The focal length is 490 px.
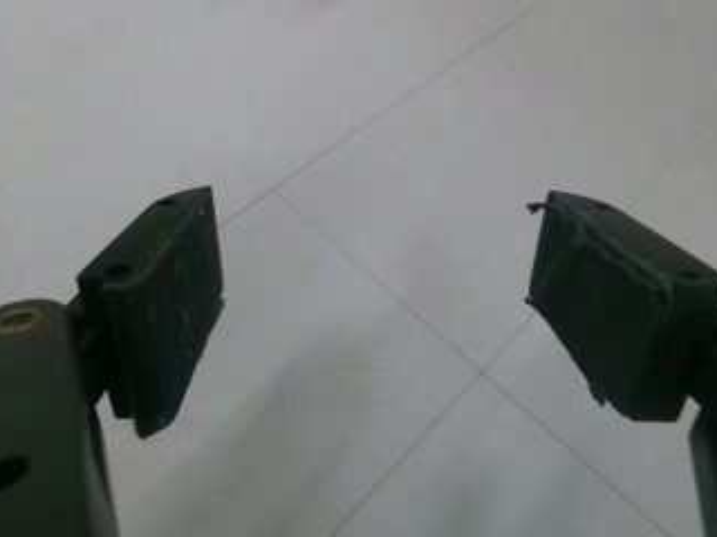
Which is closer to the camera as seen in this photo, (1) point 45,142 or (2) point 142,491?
(2) point 142,491

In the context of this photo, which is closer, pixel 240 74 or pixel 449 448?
pixel 449 448

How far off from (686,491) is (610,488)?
1.9 cm

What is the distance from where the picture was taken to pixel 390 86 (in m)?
0.201

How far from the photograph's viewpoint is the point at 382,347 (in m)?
0.143

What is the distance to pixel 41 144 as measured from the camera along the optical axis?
0.181 meters

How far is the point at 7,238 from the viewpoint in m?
0.160

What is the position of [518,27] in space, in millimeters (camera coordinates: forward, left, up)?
(222, -73, 109)

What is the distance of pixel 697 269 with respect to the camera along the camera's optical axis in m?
0.076

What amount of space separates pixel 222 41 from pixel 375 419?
177 mm

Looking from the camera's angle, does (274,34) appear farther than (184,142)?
Yes

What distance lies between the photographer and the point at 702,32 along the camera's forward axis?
22.3cm

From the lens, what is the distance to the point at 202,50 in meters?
0.211

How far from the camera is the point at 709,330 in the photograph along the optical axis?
76mm

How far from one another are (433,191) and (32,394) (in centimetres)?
13.9

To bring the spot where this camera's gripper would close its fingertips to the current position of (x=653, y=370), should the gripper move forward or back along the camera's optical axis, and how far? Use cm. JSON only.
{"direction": "back", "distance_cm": 2.9}

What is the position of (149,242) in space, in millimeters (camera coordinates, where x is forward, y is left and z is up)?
(85, 37, 5)

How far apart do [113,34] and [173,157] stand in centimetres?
8.6

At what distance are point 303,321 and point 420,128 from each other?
0.091 m

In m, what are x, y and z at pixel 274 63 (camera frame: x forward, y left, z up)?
(0.207, 0.036, 0.088)

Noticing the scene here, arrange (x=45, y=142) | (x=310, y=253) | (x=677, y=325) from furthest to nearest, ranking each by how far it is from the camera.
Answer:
1. (x=45, y=142)
2. (x=310, y=253)
3. (x=677, y=325)

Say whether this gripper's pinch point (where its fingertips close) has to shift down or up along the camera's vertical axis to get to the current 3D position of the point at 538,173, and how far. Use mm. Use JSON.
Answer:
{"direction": "up", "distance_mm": 30}

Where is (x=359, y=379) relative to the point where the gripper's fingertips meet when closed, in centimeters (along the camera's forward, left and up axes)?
(3.1, 0.1, -3.6)

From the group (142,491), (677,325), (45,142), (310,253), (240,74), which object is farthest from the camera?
(240,74)

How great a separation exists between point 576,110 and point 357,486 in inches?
6.42

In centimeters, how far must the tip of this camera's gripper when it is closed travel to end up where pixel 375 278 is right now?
4.8

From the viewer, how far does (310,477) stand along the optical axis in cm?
12.5
